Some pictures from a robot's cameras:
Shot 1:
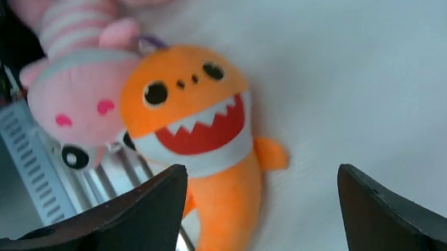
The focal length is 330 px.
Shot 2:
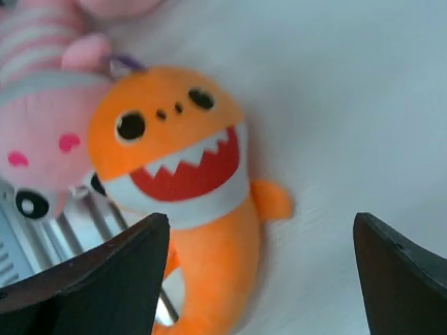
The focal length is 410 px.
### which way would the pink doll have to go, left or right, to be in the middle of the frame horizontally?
right

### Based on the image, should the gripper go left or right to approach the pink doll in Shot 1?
left

